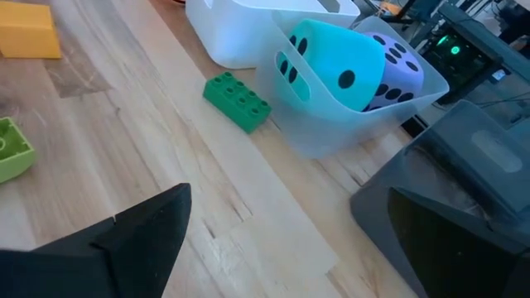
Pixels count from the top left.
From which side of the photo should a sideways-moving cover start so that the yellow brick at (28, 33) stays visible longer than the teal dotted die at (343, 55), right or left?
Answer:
right
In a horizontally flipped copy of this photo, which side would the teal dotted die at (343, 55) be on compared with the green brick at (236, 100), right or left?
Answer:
left
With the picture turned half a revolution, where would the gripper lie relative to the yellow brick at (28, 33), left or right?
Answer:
left
